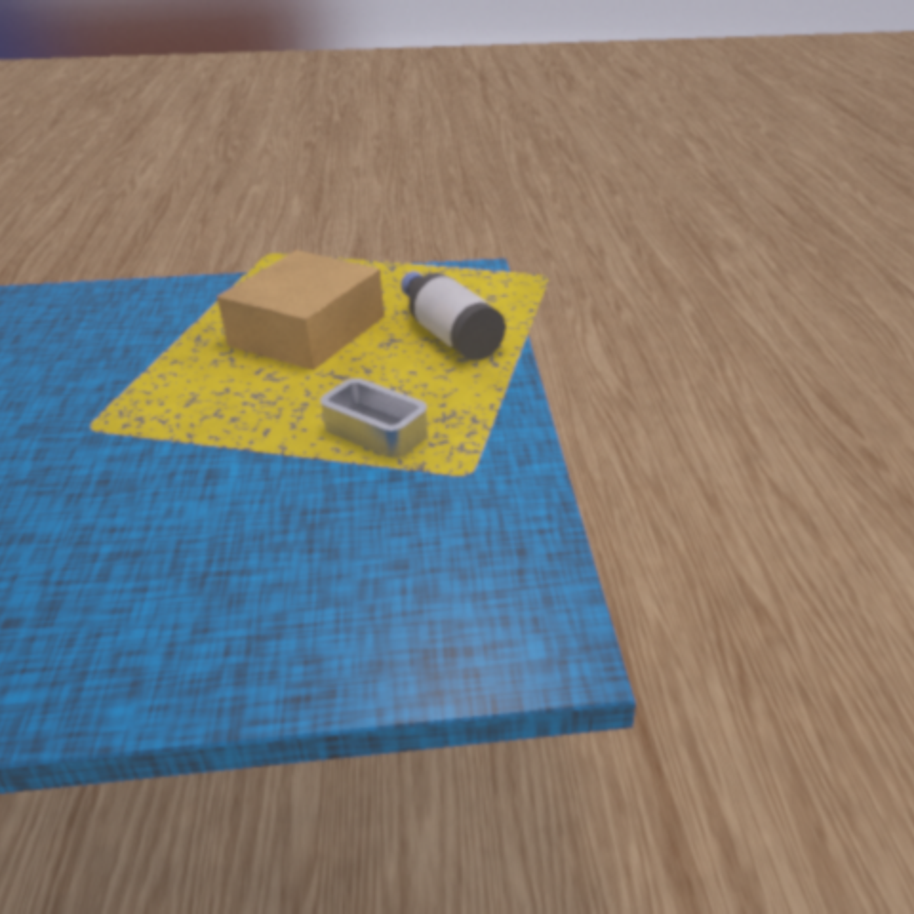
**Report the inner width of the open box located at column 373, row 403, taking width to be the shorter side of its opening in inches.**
1.6

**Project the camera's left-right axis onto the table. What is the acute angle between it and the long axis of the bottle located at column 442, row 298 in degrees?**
58

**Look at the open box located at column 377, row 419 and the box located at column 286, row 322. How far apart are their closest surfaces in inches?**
3.4

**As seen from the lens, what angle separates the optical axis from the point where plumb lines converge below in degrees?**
54

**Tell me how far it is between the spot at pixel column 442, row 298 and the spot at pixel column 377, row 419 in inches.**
6.9

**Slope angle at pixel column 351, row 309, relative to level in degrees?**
90

